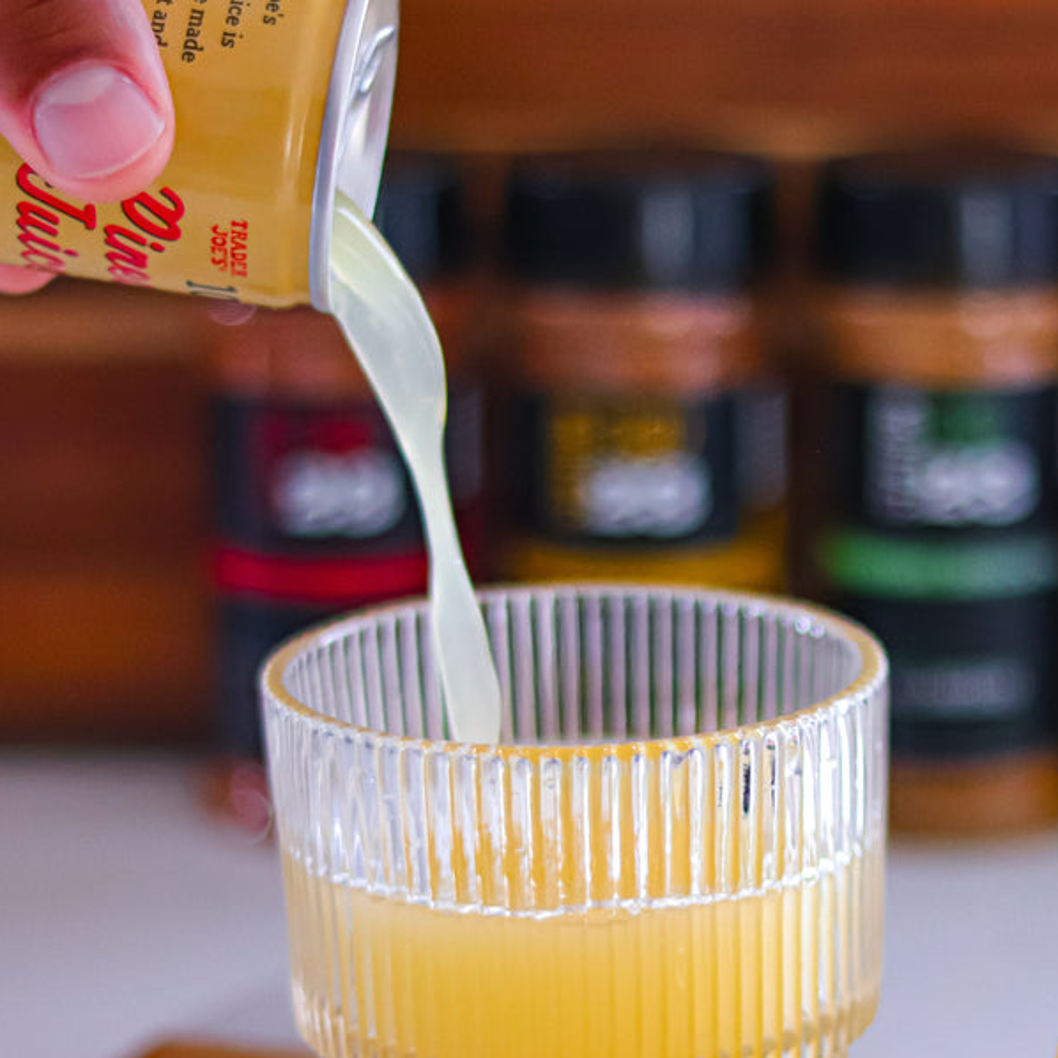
How long do you think the black spice jar lid seen at [639, 222] is?
1. 5cm
2. 10cm
3. 2cm

1

Guess the length of the pouring juice stream.
1. 8cm
2. 4cm

1

Which is the far one, the glass of pineapple juice seen at [584, 943] or the bottle cap seen at [950, 220]?
1. the bottle cap
2. the glass of pineapple juice

1

